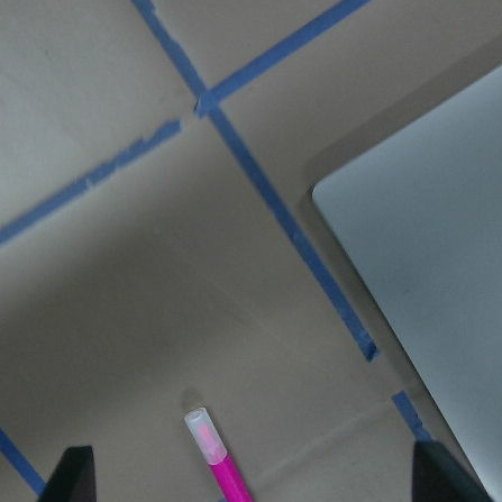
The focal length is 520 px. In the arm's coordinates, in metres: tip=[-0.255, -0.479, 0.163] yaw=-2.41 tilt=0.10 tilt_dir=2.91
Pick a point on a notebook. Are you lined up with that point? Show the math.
Notebook: pixel (454, 254)
Where the gripper would land: (213, 307)
Gap right in the picture: about 0.150 m
Gap up in the picture: about 0.032 m
Picture right, in the arm's axes = (cos(yaw), sin(yaw)) = (cos(-2.41), sin(-2.41)) = (-0.744, -0.668)
Picture up, in the arm's axes = (-sin(yaw), cos(yaw)) = (0.668, -0.744)
Move = gap right * picture right + gap up * picture up = 0.150 * (-0.744, -0.668) + 0.032 * (0.668, -0.744) = (-0.090, -0.124) m
New position = tip + move = (-0.255, -0.479) + (-0.090, -0.124) = (-0.345, -0.603) m
Length of the move = sqrt((-0.090)^2 + (-0.124)^2) = 0.153 m
Lined up (within 0.02 m)? 0.153 >= 0.02, so no
